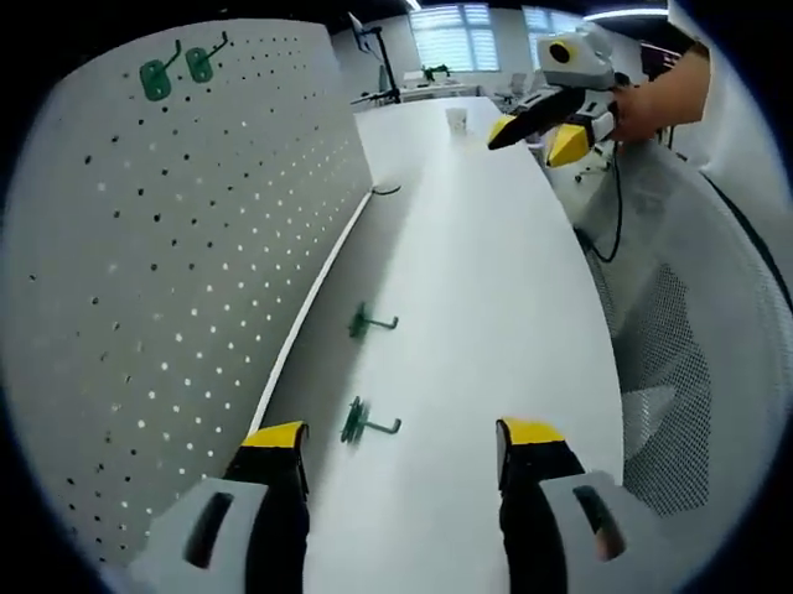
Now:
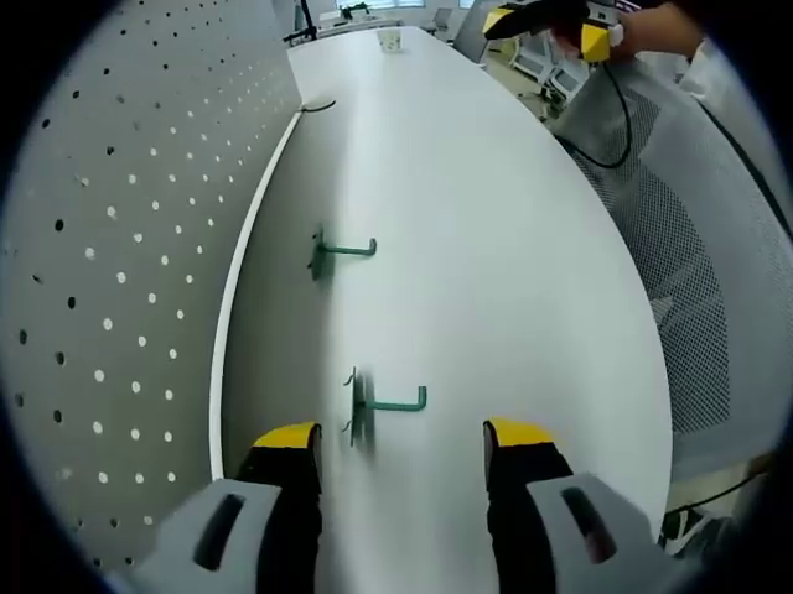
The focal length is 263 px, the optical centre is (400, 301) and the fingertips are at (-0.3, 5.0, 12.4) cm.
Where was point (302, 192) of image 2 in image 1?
[357, 273]
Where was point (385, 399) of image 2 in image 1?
[374, 421]
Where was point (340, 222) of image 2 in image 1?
[378, 301]
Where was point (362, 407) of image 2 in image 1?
[357, 424]
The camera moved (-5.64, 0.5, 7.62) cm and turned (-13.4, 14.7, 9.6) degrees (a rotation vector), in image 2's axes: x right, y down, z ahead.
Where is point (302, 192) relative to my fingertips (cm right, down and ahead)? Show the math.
Same point in image 1: (357, 273)
Lens distortion: too large to triangulate
Depth by eye ≈ 22.5 cm
Right of the camera ≈ -9.4 cm
Down from the camera ≈ -10.6 cm
From the fingertips = (right, down, depth) - fingertips = (-9.4, -10.6, 22.5) - (-0.3, 5.0, 12.4) = (-9.1, -15.6, 10.1) cm
Between the fingers? no
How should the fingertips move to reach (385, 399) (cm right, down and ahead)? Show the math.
Same point in image 1: (374, 421)
Lens distortion: small
With the camera's turn undone = (374, 421) rotated by (13.4, -14.7, -9.6) degrees = (323, 365)
Disparity in x = 323 - 385 = -62 px
Pixels from centre = 323 - 400 = -77 px
Depth = (focal length · move right - pixels from centre · move ahead) / disparity = (263 · (-5.64) - (-77) · 7.62) / (-62) = (-1483.32 - (-586.74)) / (-62) = -896.58 / (-62) = 14.5 cm
Right of the camera ≈ -0.8 cm
Down from the camera ≈ 5.6 cm
From the fingertips = (right, down, depth) - fingertips = (-0.8, 5.6, 14.5) - (-0.3, 5.0, 12.4) = (-0.5, 0.6, 2.1) cm
Between the fingers? no
